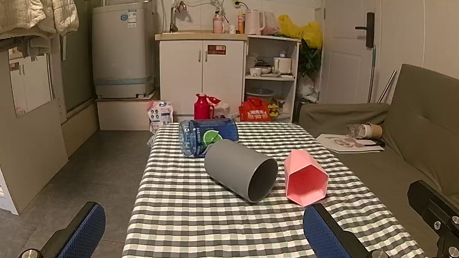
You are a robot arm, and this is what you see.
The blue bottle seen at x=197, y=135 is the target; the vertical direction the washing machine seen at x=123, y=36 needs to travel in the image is down.
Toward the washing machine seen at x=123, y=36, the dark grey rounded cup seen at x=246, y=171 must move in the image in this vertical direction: up.
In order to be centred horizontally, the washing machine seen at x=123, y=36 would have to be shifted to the right.
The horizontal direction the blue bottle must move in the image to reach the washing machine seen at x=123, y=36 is left.
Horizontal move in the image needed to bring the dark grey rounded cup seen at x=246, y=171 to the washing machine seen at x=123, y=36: left.
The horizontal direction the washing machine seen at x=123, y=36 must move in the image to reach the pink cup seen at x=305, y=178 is right.
